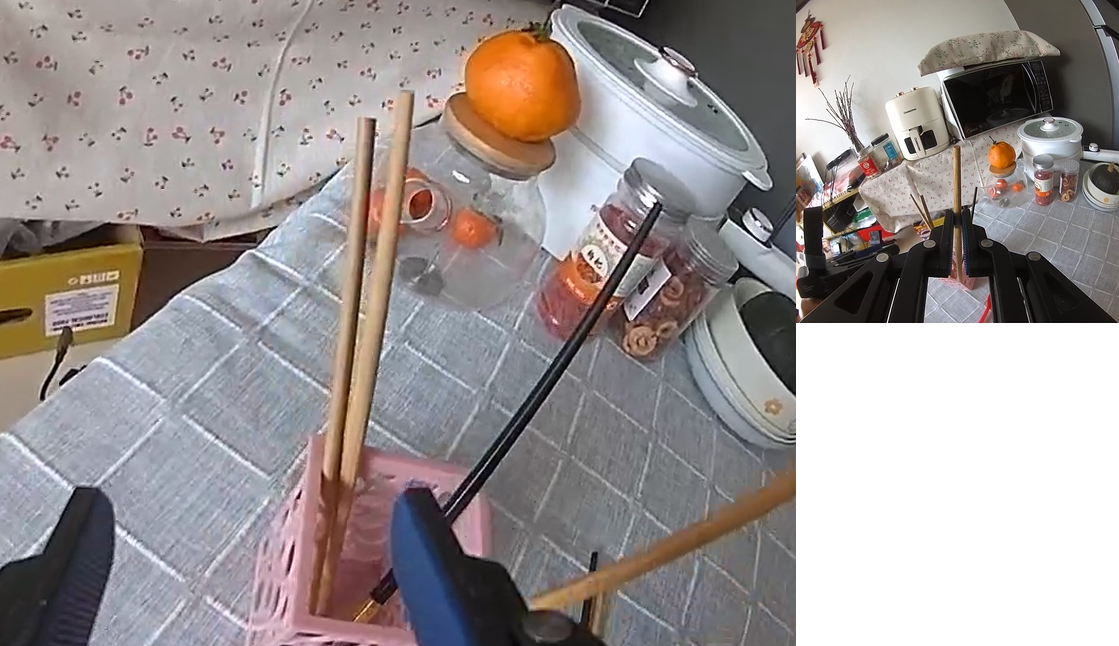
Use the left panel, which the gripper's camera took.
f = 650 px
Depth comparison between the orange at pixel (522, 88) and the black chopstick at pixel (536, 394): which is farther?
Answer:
The orange.
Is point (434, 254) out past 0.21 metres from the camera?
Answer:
Yes.
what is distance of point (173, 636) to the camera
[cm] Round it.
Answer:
26 centimetres.
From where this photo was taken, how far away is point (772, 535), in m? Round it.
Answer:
0.48 metres.
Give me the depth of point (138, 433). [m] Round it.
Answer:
0.31 metres.
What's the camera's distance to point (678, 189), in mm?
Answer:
441 millimetres.
